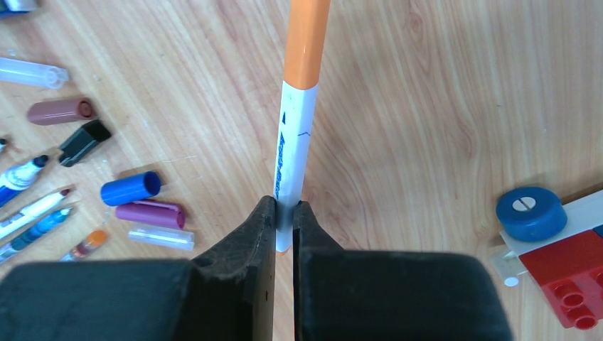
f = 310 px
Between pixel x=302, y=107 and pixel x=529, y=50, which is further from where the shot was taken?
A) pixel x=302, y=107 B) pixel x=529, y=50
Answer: B
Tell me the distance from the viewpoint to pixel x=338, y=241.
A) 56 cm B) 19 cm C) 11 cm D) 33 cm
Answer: B
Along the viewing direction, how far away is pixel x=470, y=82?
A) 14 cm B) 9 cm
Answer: A
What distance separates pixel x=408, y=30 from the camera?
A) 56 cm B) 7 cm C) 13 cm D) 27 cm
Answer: C
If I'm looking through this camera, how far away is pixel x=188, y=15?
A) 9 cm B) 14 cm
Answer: B
